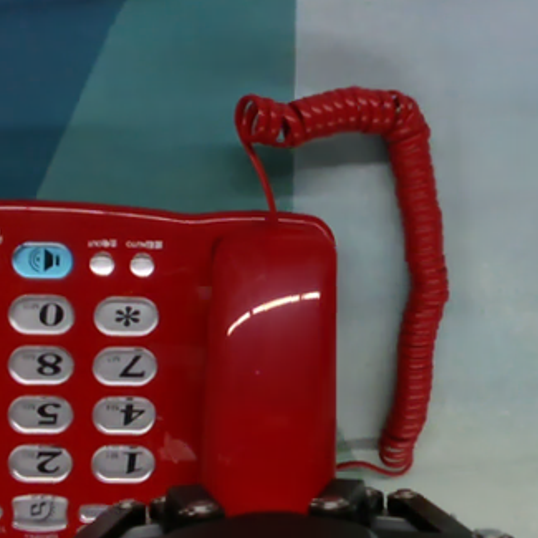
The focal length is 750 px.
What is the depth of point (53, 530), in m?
0.279
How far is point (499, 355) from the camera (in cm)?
31.8
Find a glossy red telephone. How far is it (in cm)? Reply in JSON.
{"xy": [116, 331], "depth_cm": 27.3}
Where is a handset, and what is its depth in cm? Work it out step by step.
Position in the image: (267, 465)
Endpoints: (207, 367), (335, 367)
Apparent size = 335 - 207 = 128 px
Real size ≈ 4.6 cm
Distance from the camera = focal length × real size / apparent size = 750 × 4.6 / 128 = 27.0 cm
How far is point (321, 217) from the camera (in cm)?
29.9
